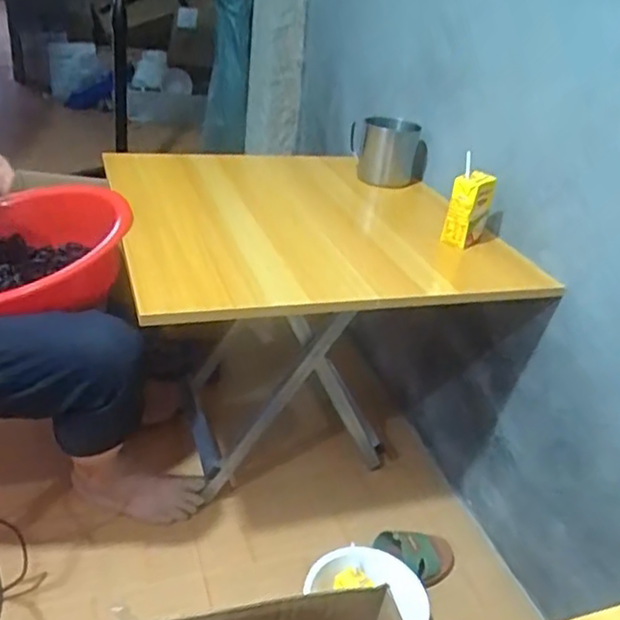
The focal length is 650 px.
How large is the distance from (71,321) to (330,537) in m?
0.602

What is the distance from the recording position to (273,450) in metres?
1.334

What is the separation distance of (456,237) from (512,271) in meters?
0.112

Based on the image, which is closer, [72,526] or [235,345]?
[72,526]

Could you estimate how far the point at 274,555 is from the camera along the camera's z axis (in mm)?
1099

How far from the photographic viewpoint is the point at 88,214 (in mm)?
1142

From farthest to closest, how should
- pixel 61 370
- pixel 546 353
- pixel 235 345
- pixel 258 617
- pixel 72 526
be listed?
pixel 235 345 → pixel 72 526 → pixel 546 353 → pixel 61 370 → pixel 258 617

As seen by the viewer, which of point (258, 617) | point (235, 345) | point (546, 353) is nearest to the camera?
point (258, 617)

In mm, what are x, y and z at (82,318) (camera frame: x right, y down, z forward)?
(-283, 11, 811)

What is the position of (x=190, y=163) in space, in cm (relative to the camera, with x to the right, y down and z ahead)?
(-22.9, -28.1, 125.0)

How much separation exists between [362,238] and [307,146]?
52.5 cm

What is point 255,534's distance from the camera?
1141 mm

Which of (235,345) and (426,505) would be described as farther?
(235,345)

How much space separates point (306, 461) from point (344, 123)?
0.832 m

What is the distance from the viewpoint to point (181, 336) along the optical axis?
1.374 m

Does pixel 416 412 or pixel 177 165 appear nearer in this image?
pixel 177 165

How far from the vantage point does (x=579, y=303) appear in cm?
91.2

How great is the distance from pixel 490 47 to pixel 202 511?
945 millimetres

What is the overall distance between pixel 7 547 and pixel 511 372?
0.864 m

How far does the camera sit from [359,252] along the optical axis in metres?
1.359

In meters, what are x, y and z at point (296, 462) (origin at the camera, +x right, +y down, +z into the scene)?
(-0.027, 0.304, 1.293)

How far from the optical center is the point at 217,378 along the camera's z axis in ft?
4.692

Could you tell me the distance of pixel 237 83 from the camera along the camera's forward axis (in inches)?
82.83
